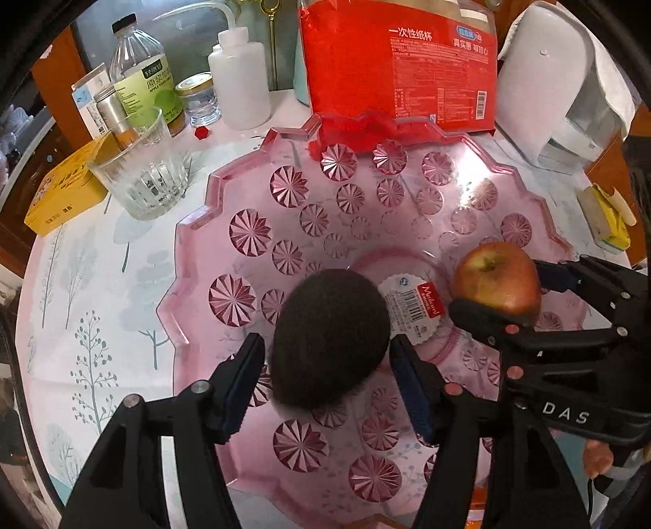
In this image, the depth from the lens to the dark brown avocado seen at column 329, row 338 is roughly 103 millimeters.
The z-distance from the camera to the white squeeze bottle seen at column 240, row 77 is 189 millimeters.
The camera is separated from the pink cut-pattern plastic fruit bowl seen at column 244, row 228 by 142 millimeters.
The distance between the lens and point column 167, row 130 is 158 millimeters.
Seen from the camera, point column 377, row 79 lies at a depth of 158 millimeters.
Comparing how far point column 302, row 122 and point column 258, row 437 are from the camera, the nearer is point column 258, row 437.
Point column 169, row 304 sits 99 millimeters from the camera.
